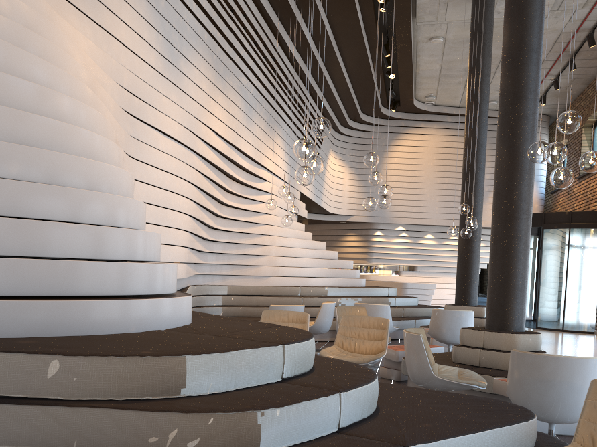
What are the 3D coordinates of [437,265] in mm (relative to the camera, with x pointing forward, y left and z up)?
(19418, -4515, -1379)

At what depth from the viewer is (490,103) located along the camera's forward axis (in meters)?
17.5

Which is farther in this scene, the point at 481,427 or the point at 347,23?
the point at 347,23

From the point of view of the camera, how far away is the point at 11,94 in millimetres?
2973

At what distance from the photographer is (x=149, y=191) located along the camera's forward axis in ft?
18.3

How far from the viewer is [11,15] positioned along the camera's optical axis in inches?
133

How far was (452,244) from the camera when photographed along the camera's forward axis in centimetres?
1933

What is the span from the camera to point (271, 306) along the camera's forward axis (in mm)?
7589

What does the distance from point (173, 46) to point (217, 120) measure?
4.67 ft

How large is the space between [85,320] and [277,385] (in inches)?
36.4

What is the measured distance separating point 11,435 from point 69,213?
3.96 feet

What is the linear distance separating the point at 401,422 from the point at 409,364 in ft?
7.44

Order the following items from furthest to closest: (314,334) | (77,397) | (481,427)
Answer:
(314,334) → (481,427) → (77,397)

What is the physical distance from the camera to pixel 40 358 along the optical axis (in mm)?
2105

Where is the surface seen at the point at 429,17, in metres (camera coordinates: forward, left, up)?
(11.69, -2.43, 3.80)

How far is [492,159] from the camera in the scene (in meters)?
18.5

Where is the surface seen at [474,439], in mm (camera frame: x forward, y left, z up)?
(2603, -796, -974)

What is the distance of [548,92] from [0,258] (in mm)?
16389

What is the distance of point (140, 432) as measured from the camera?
2024 mm

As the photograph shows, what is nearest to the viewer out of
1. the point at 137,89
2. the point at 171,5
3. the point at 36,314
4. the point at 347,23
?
the point at 36,314

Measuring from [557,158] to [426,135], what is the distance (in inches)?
555

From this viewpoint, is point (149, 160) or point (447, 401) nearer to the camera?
point (447, 401)

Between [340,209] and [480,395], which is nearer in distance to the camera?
[480,395]
